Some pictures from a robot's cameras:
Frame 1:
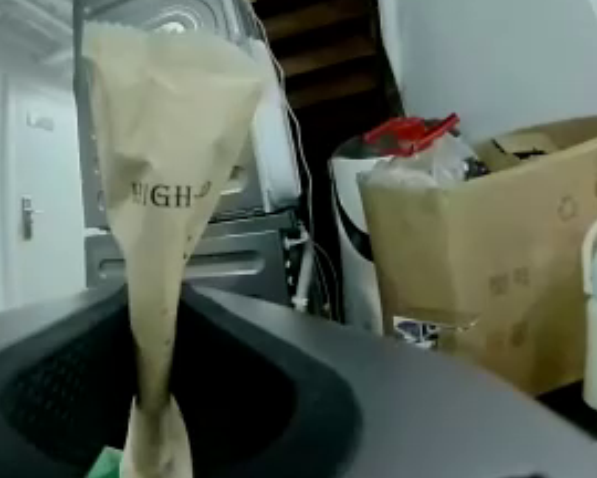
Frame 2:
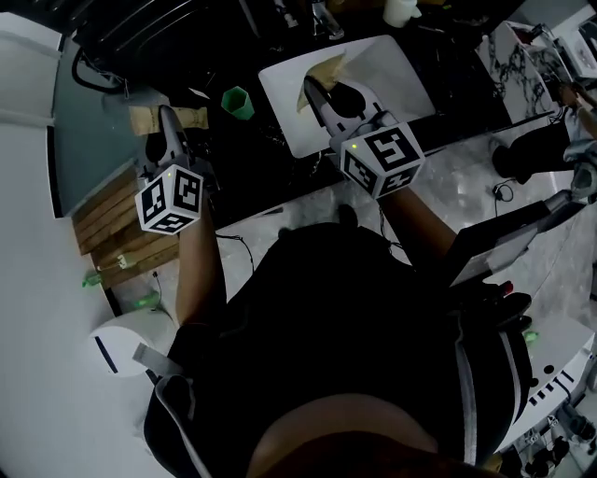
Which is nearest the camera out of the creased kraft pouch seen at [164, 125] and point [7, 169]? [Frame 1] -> the creased kraft pouch seen at [164, 125]
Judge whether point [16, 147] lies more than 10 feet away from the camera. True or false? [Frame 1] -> false
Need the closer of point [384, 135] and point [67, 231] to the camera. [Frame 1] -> point [384, 135]
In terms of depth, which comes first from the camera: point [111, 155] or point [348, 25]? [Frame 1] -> point [111, 155]
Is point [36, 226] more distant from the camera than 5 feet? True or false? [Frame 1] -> true
